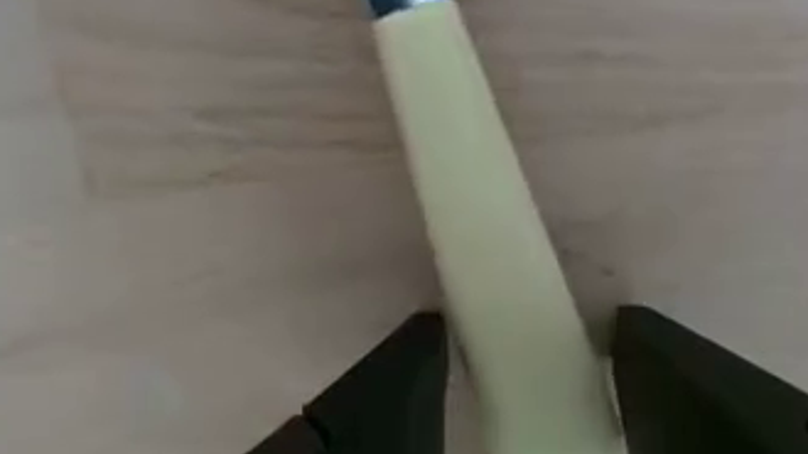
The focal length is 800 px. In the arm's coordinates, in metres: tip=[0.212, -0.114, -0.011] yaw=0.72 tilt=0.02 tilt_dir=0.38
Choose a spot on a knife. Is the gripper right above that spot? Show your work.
Knife: pixel (465, 214)
Where the gripper would land: (519, 335)
Offset right in the image ≈ -0.008 m
Offset up in the image ≈ 0.017 m
Image right, in the arm's axes = (cos(yaw), sin(yaw)) = (cos(0.72), sin(0.72)) = (0.752, 0.659)
Image up, in the arm's axes = (-sin(yaw), cos(yaw)) = (-0.659, 0.752)
Move = offset right × image right + offset up × image up = -0.008 × (0.752, 0.659) + 0.017 × (-0.659, 0.752) = (-0.017, 0.008) m
Goal = tip + move = (0.212, -0.114) + (-0.017, 0.008) = (0.195, -0.106) m
Length of the move = √((-0.017)² + 0.008²) = 0.019 m
Lined up (within 0.02 m)? 0.019 < 0.02, so yes
